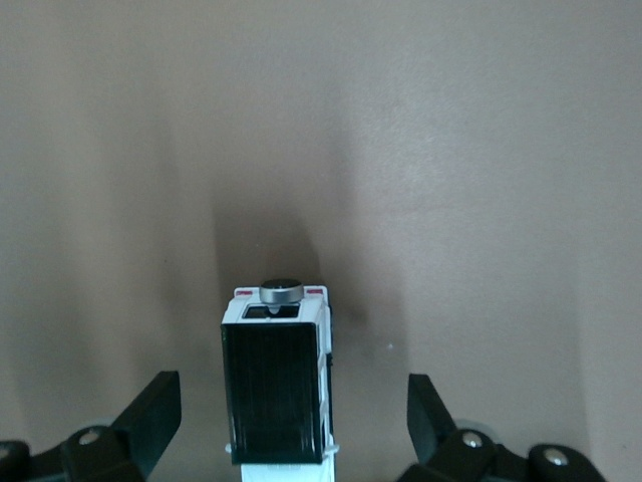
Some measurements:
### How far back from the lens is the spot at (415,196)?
8.2 in

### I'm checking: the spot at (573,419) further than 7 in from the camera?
Yes

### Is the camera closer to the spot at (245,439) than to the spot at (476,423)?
Yes

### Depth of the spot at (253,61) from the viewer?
7.9 in

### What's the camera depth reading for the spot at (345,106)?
8.0 in

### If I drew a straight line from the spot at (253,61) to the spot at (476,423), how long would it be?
9.3 in

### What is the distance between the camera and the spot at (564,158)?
7.9 in

